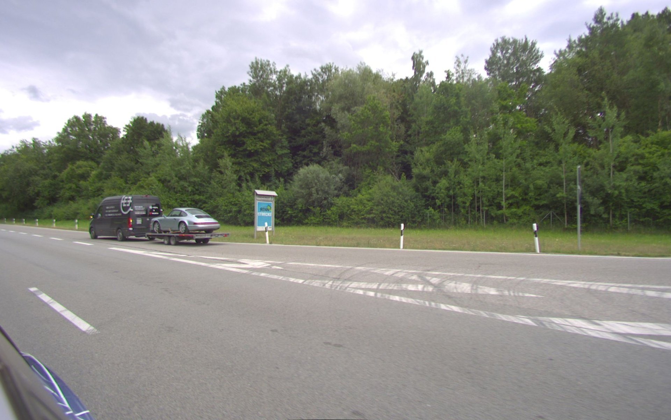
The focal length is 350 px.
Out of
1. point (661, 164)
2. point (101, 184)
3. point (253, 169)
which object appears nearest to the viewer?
point (661, 164)

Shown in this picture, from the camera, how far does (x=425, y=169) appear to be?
32148 millimetres

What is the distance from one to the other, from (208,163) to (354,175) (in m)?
24.2

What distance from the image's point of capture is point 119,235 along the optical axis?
64.3 ft

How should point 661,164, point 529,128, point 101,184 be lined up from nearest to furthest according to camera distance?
1. point 661,164
2. point 529,128
3. point 101,184

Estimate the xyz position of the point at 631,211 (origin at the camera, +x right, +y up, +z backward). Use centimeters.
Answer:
(2073, -19, -2402)

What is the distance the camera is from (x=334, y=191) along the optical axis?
3764 cm

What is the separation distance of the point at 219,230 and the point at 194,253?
9.35 feet

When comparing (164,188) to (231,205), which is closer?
(231,205)

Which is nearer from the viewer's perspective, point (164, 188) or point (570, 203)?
point (570, 203)

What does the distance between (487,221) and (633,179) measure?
32.8ft

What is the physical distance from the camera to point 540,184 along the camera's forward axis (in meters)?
26.8

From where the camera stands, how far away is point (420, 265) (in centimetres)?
961

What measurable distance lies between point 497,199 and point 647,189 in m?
9.36

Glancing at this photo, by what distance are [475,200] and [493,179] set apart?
2.43 meters

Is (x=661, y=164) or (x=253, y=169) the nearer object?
(x=661, y=164)

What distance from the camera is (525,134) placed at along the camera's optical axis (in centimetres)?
3411

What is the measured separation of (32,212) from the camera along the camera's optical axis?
7998 centimetres

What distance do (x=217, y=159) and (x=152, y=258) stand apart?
3716 cm

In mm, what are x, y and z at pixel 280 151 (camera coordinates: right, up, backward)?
(-6755, 7529, -47008)

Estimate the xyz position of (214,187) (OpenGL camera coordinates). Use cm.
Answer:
(-1427, 251, -4294)

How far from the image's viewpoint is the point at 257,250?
14.1 m

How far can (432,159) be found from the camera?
32.8 meters
